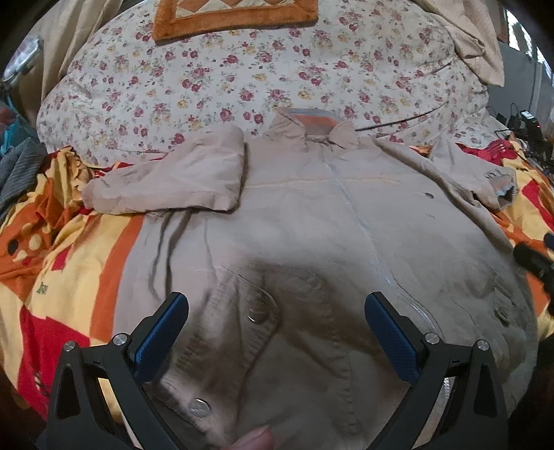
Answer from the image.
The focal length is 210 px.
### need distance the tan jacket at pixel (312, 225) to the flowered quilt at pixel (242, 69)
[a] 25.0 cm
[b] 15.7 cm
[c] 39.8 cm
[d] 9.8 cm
c

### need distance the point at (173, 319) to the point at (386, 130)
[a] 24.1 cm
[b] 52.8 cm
b

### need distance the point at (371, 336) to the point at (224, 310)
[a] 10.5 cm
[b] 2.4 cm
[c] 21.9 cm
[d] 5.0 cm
a

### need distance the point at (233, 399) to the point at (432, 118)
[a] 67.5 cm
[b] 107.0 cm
a

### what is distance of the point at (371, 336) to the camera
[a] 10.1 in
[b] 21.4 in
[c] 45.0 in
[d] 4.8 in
d

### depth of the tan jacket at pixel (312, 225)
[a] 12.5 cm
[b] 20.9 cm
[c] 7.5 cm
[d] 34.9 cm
b

